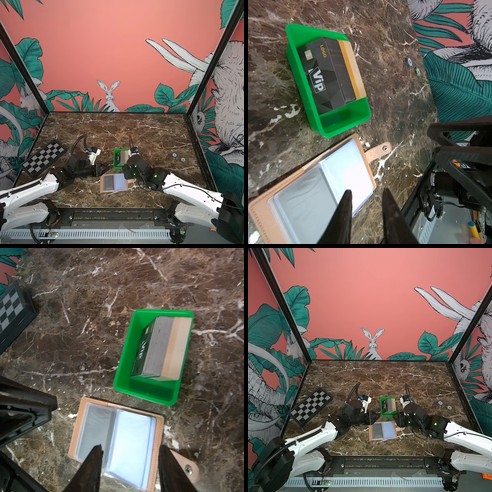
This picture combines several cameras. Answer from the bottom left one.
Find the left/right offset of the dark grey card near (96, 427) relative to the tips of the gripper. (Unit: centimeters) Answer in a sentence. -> The left-right offset of the dark grey card near (96, 427) with respect to the end effector is 5 cm left.
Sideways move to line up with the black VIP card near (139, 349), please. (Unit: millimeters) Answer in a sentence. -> Measured left/right from the fingertips, the black VIP card near (139, 349) sits 21 mm right.
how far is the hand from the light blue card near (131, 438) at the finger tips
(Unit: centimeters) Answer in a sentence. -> Measured from the fingertips, the light blue card near (131, 438) is 13 cm away.
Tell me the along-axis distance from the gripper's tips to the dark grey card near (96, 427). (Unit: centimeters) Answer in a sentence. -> Ignoring sideways offset, the dark grey card near (96, 427) is ahead of the fingertips along the approach axis by 11 cm.
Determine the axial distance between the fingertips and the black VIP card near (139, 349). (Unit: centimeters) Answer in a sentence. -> Along the gripper's pointing direction, the black VIP card near (139, 349) lies ahead of the fingertips by 17 cm.
